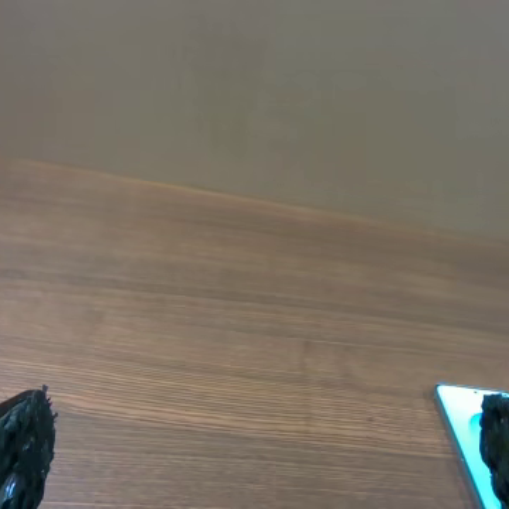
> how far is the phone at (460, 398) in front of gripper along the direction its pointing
Estimated 20.4 cm.
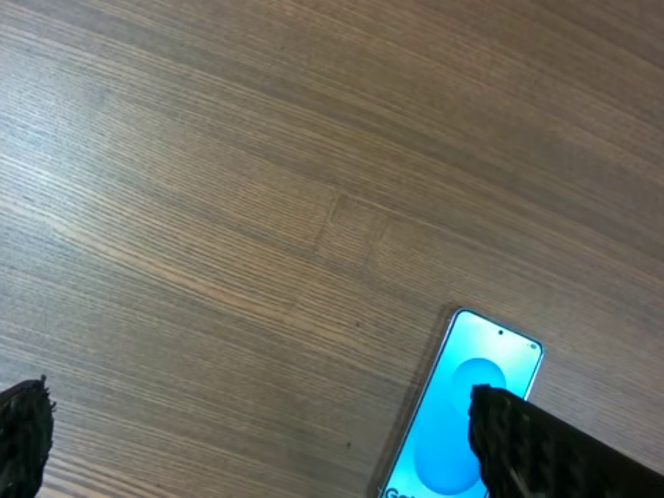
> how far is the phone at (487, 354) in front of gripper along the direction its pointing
Estimated 17.2 cm.
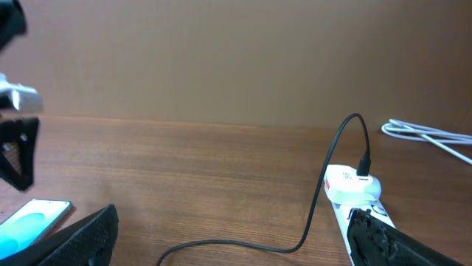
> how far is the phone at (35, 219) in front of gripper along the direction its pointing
Estimated 17.2 cm.
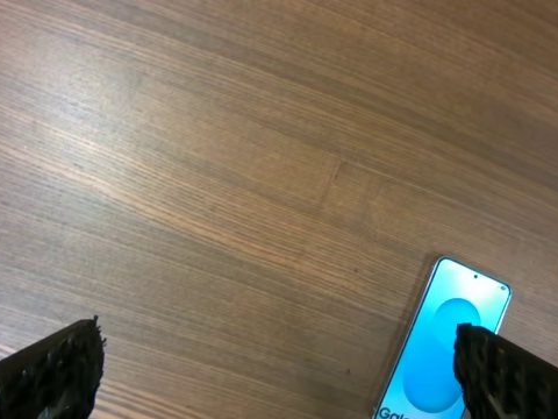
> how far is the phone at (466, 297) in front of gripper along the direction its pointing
Estimated 17.4 cm.
